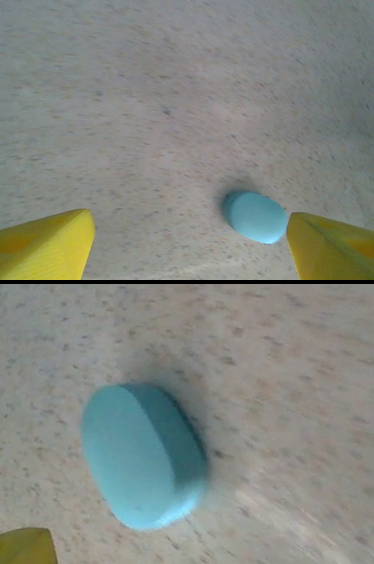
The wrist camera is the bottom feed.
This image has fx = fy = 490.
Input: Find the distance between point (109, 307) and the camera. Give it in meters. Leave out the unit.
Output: 0.228
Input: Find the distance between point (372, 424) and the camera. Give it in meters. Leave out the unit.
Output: 0.155
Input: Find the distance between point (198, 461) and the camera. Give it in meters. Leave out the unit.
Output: 0.193
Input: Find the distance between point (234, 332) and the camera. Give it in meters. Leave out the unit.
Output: 0.186
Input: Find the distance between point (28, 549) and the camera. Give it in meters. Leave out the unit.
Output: 0.088
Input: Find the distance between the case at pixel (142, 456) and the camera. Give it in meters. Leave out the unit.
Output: 0.187
